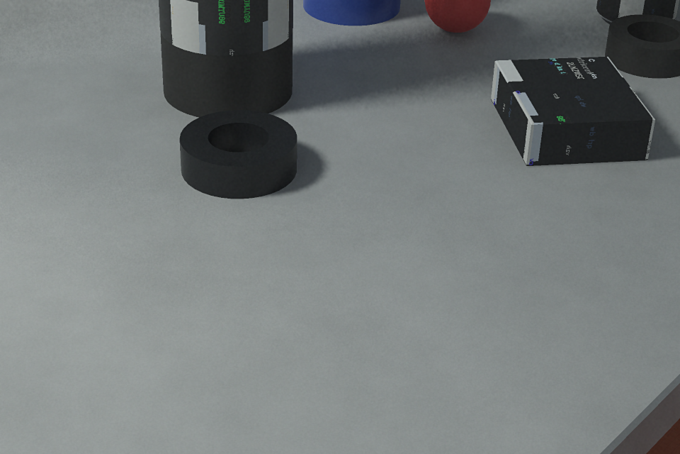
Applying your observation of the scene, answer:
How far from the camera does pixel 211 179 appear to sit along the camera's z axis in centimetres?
63.2

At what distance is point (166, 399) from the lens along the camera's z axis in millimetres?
504

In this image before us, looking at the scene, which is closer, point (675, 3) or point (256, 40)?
point (256, 40)

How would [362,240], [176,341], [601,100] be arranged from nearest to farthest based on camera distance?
[176,341], [362,240], [601,100]

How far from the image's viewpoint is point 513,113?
0.690m

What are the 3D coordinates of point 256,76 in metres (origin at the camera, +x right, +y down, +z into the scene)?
(-0.047, -0.084, 0.697)

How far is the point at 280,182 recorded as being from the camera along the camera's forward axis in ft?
2.106

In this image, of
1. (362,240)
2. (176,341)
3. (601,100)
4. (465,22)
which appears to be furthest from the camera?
(465,22)

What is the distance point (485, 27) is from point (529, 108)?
0.168 metres

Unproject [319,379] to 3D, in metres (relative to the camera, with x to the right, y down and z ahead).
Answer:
(-0.008, 0.063, 0.518)

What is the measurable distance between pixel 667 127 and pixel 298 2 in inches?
10.77

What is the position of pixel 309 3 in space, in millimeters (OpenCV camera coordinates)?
(-21, -148, 831)

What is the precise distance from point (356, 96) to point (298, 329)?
0.748 ft

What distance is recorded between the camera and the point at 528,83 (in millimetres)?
698

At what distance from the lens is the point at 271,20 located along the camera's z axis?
0.685 metres

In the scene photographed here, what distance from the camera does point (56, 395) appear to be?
505mm

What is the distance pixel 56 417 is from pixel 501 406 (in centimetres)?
17.8

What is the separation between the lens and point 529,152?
26.27 inches

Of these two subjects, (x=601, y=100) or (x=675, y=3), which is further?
(x=675, y=3)

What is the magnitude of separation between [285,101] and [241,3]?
7.5 cm

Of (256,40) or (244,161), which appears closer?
(244,161)

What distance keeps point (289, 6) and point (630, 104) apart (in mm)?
196

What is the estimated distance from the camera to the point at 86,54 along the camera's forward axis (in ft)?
2.536
